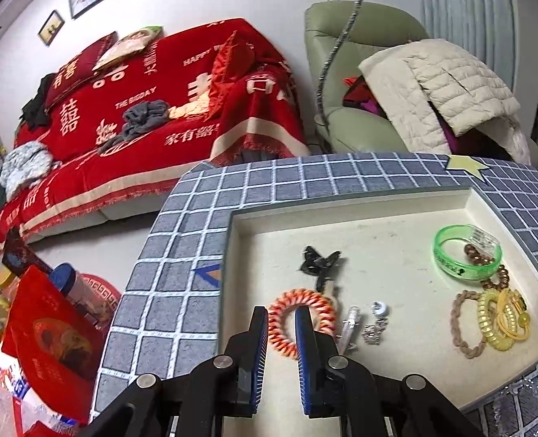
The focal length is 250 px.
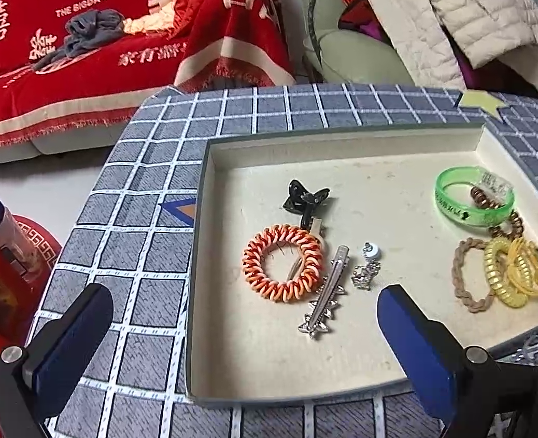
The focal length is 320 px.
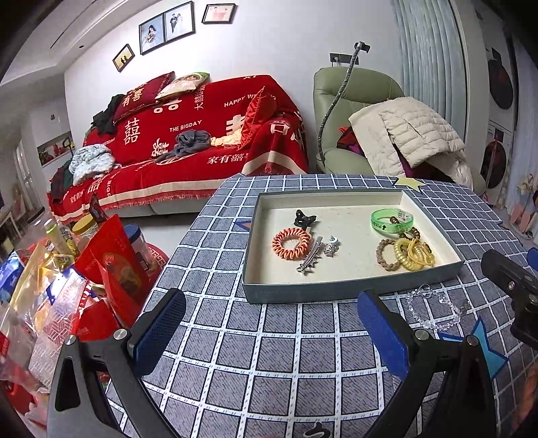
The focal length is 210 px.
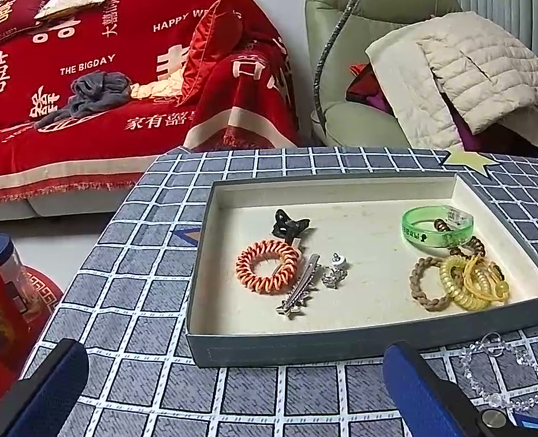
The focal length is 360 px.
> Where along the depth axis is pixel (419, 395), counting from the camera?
3.2 inches.
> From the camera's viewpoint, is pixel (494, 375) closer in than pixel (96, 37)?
Yes.
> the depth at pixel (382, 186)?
15.4 inches.
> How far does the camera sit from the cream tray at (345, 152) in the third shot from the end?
11.3 inches.
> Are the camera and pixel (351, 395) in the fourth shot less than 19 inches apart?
Yes.
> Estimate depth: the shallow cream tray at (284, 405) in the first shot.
5.2 inches.
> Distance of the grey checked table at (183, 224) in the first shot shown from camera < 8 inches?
No.
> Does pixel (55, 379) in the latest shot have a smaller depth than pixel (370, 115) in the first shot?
Yes.
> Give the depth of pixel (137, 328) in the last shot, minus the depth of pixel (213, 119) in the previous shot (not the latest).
-45.9 inches.
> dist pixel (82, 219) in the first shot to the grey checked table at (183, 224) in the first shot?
48.6 inches.
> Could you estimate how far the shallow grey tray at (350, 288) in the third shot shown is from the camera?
7.9 inches.
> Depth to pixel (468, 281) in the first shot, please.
6.7 inches.
